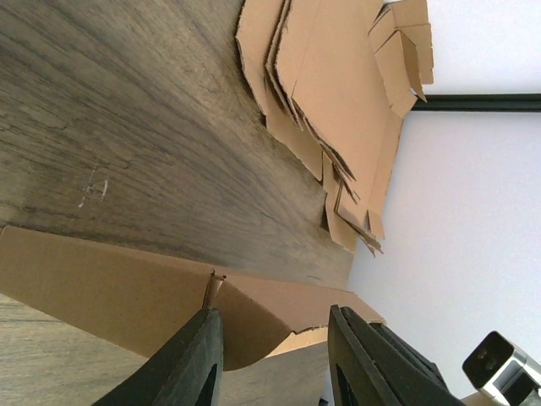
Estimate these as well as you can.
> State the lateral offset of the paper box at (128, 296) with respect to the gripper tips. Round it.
From here, 5 cm left.
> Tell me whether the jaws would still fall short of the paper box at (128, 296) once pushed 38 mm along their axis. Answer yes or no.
no
